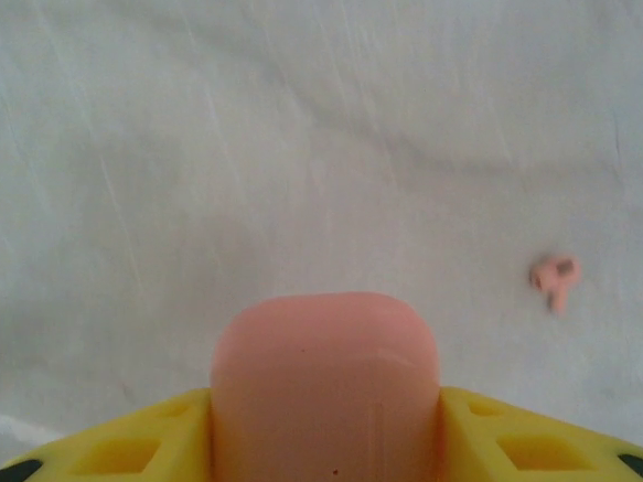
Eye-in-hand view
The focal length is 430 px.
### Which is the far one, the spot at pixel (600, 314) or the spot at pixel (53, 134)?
The spot at pixel (600, 314).

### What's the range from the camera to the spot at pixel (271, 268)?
16.2cm.

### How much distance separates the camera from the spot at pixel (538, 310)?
22.5cm.

